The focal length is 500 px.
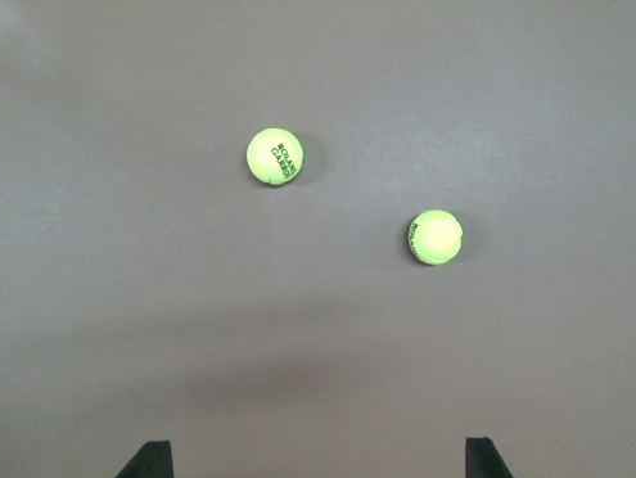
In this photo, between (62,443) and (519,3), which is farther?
(62,443)

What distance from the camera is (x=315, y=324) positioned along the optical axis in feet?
2.200

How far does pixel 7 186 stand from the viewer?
27.51 inches

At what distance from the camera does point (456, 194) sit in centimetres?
64.5

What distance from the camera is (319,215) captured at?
66.3cm

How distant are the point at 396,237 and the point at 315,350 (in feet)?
0.617

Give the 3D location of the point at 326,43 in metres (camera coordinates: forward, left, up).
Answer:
(0.651, -0.013, 0.251)

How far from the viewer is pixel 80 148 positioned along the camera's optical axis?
68.7 cm

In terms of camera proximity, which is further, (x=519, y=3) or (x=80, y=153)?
(x=80, y=153)

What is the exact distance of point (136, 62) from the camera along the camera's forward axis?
0.674 metres

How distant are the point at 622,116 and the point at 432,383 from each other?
430mm

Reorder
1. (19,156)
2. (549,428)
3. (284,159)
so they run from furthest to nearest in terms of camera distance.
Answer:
1. (19,156)
2. (549,428)
3. (284,159)

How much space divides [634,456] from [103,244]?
30.91 inches

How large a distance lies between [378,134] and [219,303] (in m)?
0.310

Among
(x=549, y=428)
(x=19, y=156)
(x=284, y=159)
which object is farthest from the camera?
(x=19, y=156)

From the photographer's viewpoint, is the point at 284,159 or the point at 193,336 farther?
the point at 193,336

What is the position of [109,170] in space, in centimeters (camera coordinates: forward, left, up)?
(68.5, 27.5, 9.0)

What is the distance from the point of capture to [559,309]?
64.0 cm

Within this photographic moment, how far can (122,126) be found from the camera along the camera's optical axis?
68.0cm

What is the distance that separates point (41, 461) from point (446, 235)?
648 millimetres

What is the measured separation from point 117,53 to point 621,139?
66.4 centimetres

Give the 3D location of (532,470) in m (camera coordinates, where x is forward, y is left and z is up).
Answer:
(0.653, -0.299, -0.323)

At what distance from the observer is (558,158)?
0.631m
